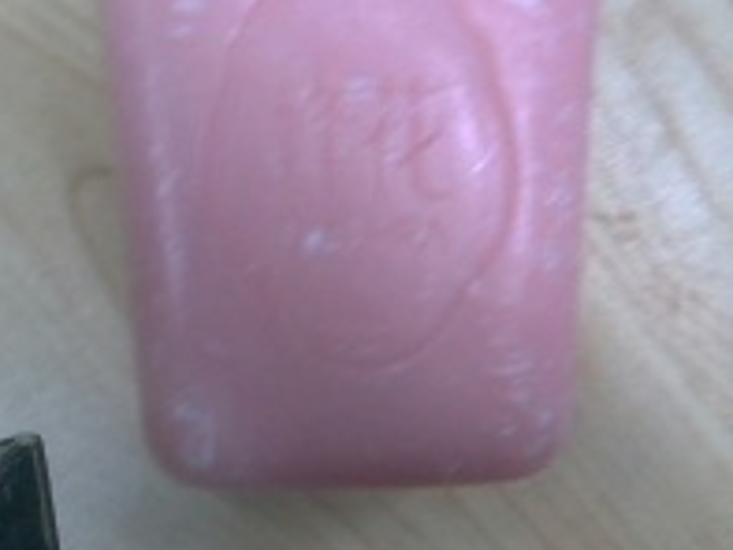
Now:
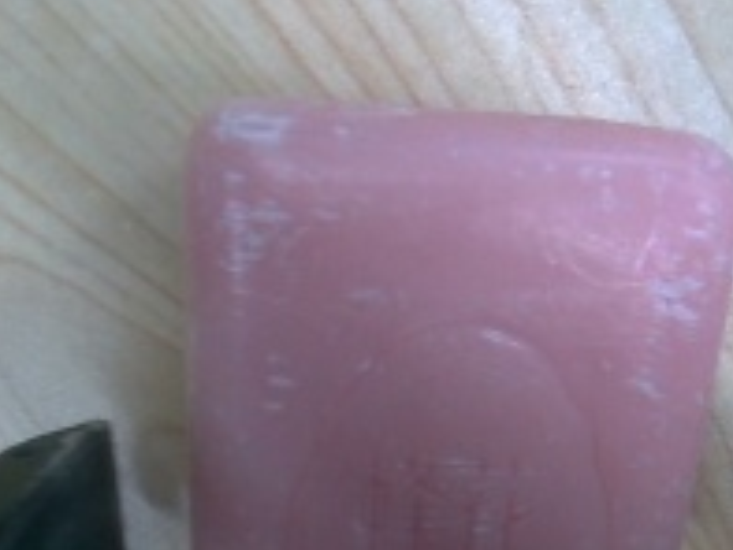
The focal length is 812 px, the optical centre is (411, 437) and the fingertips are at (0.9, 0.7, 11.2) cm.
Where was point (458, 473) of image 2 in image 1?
[362, 97]
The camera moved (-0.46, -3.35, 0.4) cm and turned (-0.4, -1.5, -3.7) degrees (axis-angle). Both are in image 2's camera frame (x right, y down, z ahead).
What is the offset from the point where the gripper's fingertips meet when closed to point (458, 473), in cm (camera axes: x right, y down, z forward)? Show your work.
Match in image 1: (362, 97)
Lens distortion: small
Without the rotation = (362, 97) rotated by (0.4, 1.5, 3.7) degrees = (405, 89)
Shift in y = 89 − 473 = -384 px
Pixels from centre = 89 − 437 = -348 px
Depth = (focal length × move down − pixels from centre × move ahead) / shift = (812 × (-3.35) − (-348) × 0.4) / (-384) = (-2720.2 − (-139.2)) / (-384) = -2581 / (-384) = 6.7 cm
Right of the camera = (x − centre x) × depth / focal length = (458 − 411) × 6.7 / 812 = 0.4 cm
Down from the camera = (y − centre y) × depth / focal length = (473 − 437) × 6.7 / 812 = 0.3 cm
Offset = (right, down, depth) − fingertips = (0.4, 0.3, 6.7) − (0.9, 0.7, 11.2) = (-0.5, -0.4, -4.5) cm
Is that point where the fingertips would close? maybe
